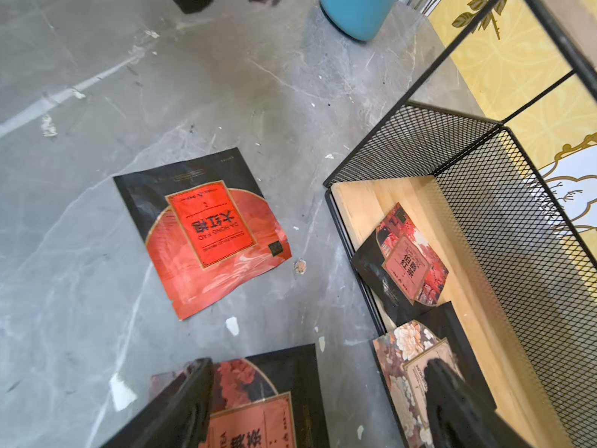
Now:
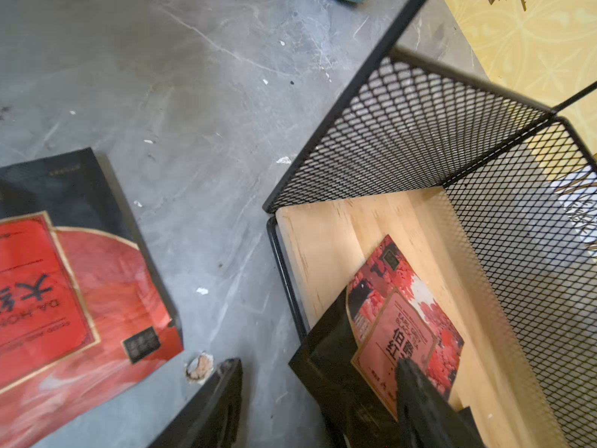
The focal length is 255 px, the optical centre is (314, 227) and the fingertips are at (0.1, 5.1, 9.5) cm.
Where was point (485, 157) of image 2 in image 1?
[460, 154]
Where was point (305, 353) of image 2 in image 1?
[357, 259]
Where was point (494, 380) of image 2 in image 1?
[469, 299]
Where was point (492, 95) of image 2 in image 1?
[462, 117]
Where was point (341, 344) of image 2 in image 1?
[376, 256]
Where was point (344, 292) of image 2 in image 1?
[374, 231]
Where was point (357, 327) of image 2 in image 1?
[383, 249]
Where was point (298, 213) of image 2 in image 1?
[344, 186]
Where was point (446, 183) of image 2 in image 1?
[436, 173]
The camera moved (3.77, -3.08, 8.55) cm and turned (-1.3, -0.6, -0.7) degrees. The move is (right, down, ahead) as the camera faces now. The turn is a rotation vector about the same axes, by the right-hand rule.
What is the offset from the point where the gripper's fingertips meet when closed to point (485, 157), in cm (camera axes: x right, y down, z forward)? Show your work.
In image 1: (460, 154)
Lens distortion: small, but non-square pixels can throw off triangulation
Estimated depth ~ 19.1 cm
Right of the camera ~ 12.8 cm
Down from the camera ~ -4.9 cm
Offset = (right, down, depth) - fingertips = (12.8, -4.9, 19.1) - (0.1, 5.1, 9.5) = (12.7, -10.0, 9.6) cm
Is that point where the fingertips would close? no
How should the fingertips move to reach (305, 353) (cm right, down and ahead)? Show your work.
In image 1: (357, 259)
Lens distortion: small
Without the rotation = (357, 259) rotated by (1.3, 0.6, 0.7) degrees = (359, 254)
Shift in y = 254 - 353 = -99 px
Pixels from centre = 254 - 227 = 27 px
Depth = (focal length * move down - pixels from centre * move ahead) / shift = (255 * (-3.08) - 27 * 8.55) / (-99) = (-785.4 - 230.85) / (-99) = -1016.25 / (-99) = 10.3 cm
Right of the camera ~ -0.4 cm
Down from the camera ~ 4.8 cm
Offset = (right, down, depth) - fingertips = (-0.4, 4.8, 10.3) - (0.1, 5.1, 9.5) = (-0.5, -0.3, 0.8) cm
Is that point where the fingertips would close? maybe
